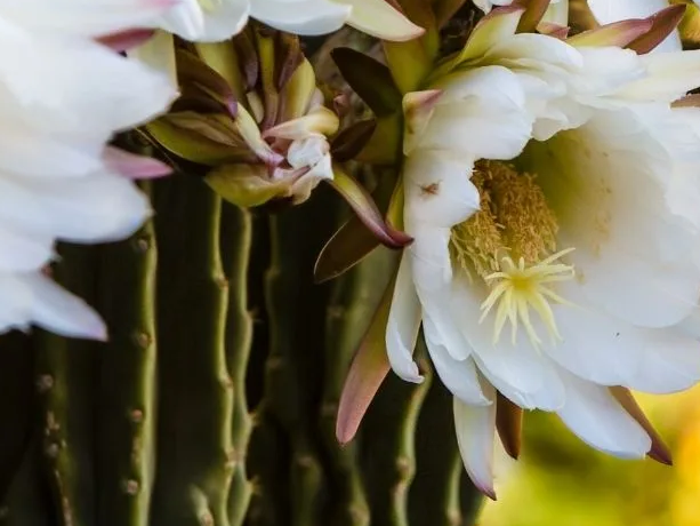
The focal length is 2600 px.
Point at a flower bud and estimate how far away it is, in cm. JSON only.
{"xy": [250, 118], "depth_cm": 78.4}
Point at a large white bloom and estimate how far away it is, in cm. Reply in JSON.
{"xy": [572, 231], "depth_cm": 83.9}
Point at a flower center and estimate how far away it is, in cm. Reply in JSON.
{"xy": [514, 252], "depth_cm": 83.0}
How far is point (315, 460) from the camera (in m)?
0.99
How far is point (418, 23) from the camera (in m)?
0.83
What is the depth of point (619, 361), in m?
0.81
